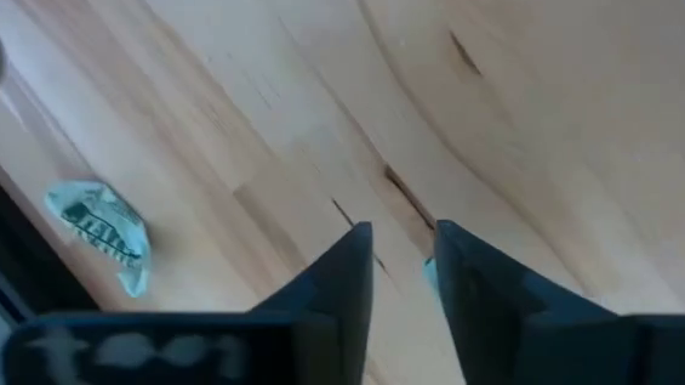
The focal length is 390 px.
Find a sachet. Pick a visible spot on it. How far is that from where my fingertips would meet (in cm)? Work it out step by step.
Where the fingertips would meet: at (407, 239), depth: about 11.0 cm
Sachet: at (103, 230), depth: about 14.2 cm
Forward = object depth - fingertip depth = 14.2 - 11.0 = 3.2 cm
Right of the fingertips: about -10.8 cm
Down from the fingertips: about 0.3 cm
Straight-line distance = sqrt(forward^2 + right^2 + down^2) = sqrt(3.2^2 + (-10.8)^2 + 0.3^2) = 11.3 cm
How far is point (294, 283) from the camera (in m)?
0.069
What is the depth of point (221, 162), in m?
0.131
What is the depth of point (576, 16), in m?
0.091
